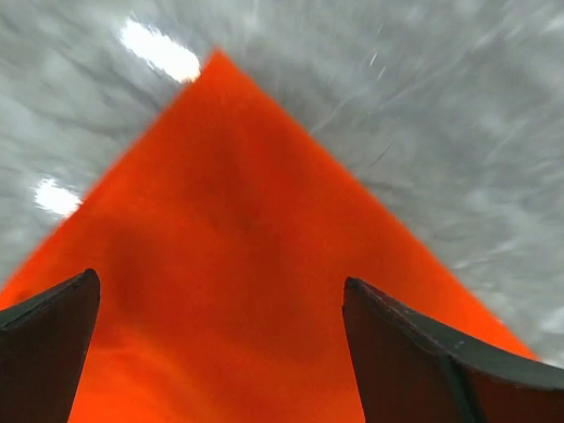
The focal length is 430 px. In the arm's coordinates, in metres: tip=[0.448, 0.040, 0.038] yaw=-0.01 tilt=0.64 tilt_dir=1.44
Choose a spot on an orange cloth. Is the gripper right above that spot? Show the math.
Orange cloth: at (224, 234)
Spot straight below the gripper: (217, 264)
Error right in the image: about 0.003 m
Error up in the image: about 0.013 m
Image right, in the arm's axes = (cos(yaw), sin(yaw)) = (cos(-0.01), sin(-0.01)) = (1.000, -0.010)
Image up, in the arm's axes = (-sin(yaw), cos(yaw)) = (0.010, 1.000)
Move = error right * image right + error up * image up = 0.003 * (1.000, -0.010) + 0.013 * (0.010, 1.000) = (0.003, 0.013) m
New position = tip + move = (0.448, 0.040) + (0.003, 0.013) = (0.451, 0.053) m
Length of the move = sqrt(0.003^2 + 0.013^2) = 0.013 m
Lined up (within 0.02 m)? 0.013 < 0.02, so yes
